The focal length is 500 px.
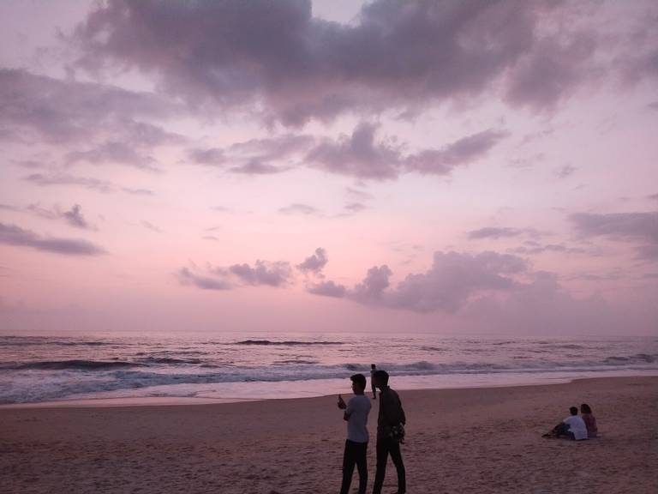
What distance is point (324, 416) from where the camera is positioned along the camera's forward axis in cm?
1619

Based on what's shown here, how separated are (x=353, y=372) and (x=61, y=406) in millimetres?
20981

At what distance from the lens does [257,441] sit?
1218cm

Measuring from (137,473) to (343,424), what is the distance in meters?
7.12

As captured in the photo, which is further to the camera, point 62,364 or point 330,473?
point 62,364

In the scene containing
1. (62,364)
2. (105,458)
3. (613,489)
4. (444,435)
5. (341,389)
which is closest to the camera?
(613,489)

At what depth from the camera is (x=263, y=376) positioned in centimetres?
3155

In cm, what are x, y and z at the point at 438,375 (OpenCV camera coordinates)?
(755, 885, 3447)

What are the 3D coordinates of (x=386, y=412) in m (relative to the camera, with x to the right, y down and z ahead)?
(0.80, 2.29, 6.90)

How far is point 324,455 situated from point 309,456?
324mm

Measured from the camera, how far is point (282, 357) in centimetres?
5144

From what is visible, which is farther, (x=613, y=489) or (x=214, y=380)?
(x=214, y=380)

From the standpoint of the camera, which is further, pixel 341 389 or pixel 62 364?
pixel 62 364

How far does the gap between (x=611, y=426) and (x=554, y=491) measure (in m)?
7.12

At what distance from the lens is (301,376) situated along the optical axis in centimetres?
3175

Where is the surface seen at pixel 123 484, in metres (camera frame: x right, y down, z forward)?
(-3.44, 3.97, 8.36)

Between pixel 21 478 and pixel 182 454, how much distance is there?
304cm

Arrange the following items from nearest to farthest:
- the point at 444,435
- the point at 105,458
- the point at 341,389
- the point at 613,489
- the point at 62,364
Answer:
the point at 613,489 → the point at 105,458 → the point at 444,435 → the point at 341,389 → the point at 62,364

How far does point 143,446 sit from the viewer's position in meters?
11.4

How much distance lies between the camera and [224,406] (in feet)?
59.5

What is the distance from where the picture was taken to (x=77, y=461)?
9.82 metres

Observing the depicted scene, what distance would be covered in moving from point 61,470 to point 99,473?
82 centimetres

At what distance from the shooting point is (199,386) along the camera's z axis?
25.9m
